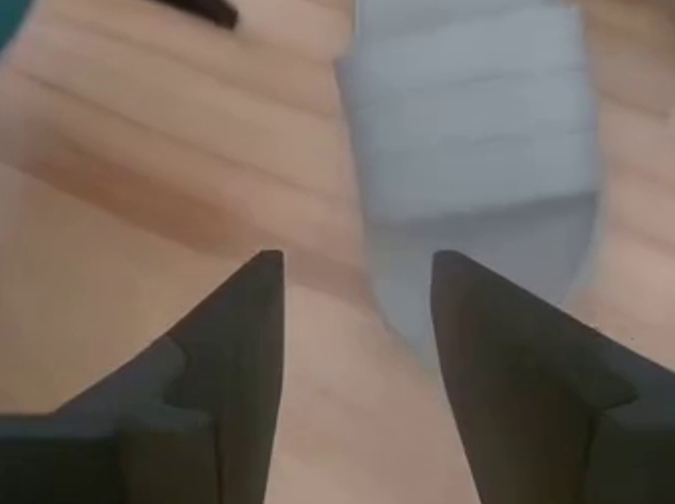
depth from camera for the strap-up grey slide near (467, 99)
Approx. 24.6 cm.

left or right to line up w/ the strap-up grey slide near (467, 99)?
Right.

